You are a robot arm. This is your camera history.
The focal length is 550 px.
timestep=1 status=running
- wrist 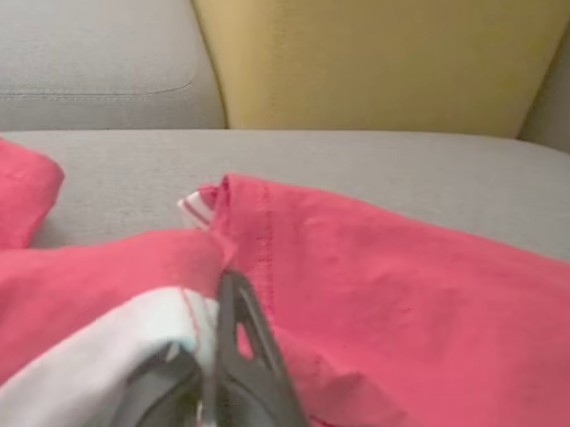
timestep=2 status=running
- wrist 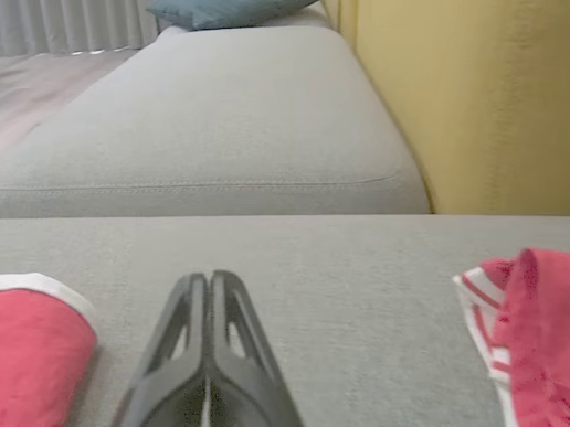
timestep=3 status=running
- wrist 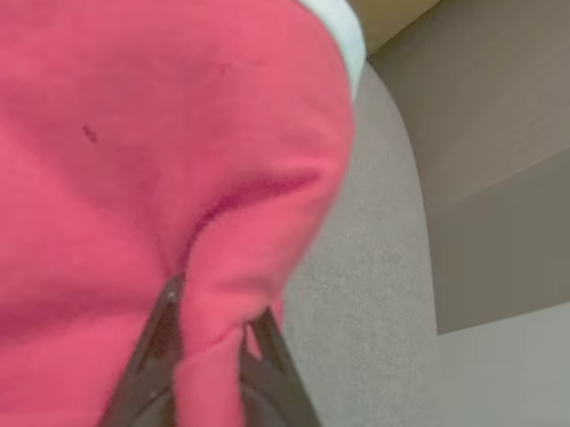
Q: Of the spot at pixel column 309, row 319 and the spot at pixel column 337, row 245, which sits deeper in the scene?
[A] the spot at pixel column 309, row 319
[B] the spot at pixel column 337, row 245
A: B
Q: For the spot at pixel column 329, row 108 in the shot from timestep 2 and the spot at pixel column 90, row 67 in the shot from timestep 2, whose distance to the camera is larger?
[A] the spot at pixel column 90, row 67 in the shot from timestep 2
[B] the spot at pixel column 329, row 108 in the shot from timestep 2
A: A
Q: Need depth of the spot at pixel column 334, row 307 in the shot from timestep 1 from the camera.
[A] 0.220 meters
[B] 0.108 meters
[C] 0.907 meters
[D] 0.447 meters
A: A
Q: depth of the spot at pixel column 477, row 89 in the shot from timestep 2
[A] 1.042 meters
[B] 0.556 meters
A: B
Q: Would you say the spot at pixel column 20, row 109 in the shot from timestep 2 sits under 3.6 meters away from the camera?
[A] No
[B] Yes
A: B
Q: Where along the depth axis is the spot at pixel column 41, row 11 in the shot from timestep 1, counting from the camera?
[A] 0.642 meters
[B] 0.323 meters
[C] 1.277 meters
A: A
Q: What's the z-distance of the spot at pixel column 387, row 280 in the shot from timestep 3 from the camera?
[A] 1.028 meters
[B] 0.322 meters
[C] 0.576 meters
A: B
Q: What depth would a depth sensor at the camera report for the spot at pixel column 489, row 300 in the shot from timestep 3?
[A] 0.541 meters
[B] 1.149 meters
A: A
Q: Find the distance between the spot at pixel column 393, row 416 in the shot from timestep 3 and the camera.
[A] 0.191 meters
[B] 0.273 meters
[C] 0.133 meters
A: B
